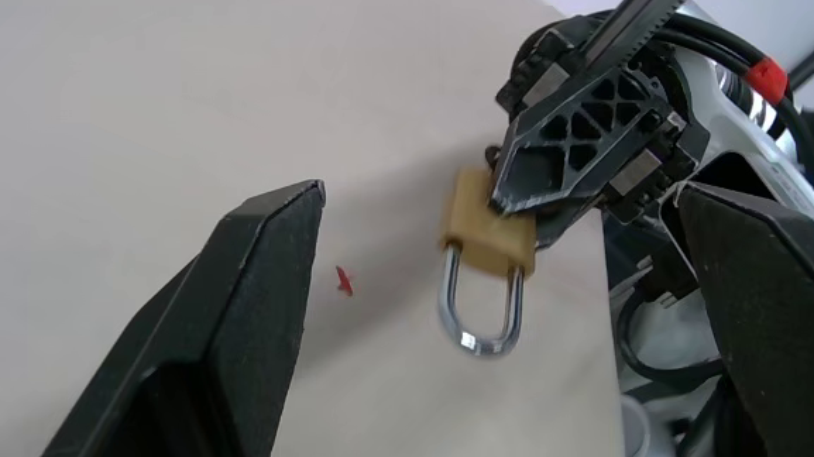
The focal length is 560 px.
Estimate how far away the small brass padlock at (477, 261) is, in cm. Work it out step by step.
True span ≈ 2.0 cm
Endpoints: (445, 261), (533, 263)
Apparent span = √((533 - 445)² + (263 - 261)²) = 88 px
Depth = focal length × true span / apparent span = 560 × 2.0 / 88 = 12.7 cm
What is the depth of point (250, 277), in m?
0.069
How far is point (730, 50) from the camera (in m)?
0.177
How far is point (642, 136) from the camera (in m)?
0.168
